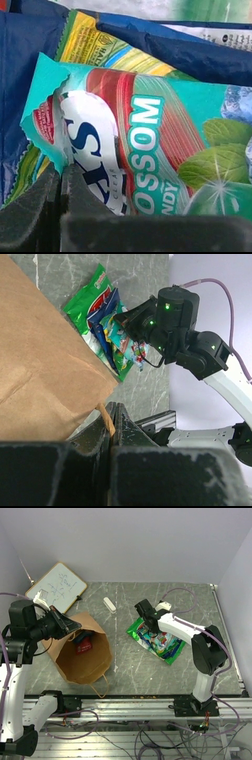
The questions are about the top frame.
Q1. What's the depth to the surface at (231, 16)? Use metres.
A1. Close to 0.188 m.

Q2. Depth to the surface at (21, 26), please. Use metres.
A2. Somewhere near 0.136 m.

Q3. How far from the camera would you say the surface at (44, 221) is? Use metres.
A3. 0.083 m from the camera.

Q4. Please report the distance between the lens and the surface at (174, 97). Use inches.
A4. Maybe 4.9 in.

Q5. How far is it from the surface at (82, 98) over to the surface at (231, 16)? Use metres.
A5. Best guess: 0.106 m.

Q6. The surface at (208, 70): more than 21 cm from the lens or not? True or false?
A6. false

